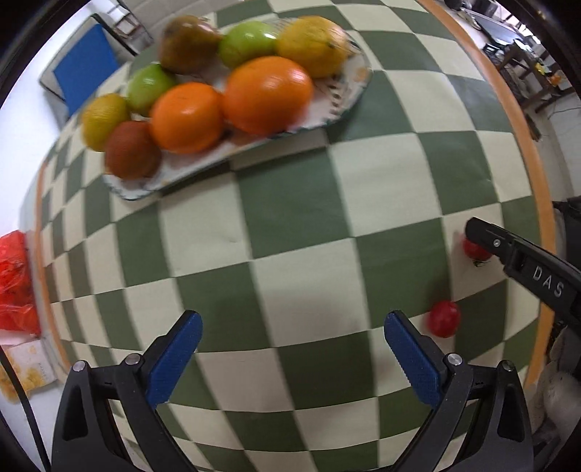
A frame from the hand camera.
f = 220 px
| the oval plate near (349,98) depth estimate | 13.3 cm |
| point-to-point distance the oval plate near (349,98)–the point at (166,99) | 13.7 cm |
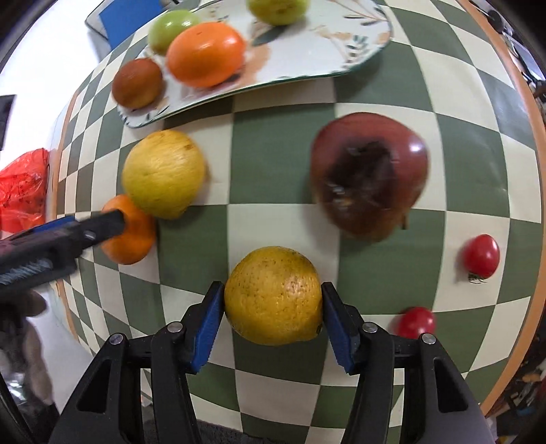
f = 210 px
| the point at (261,381) depth estimate | 15.3 cm |
| point-to-point distance the point at (295,205)–the desk near (283,174) | 2.2 cm |
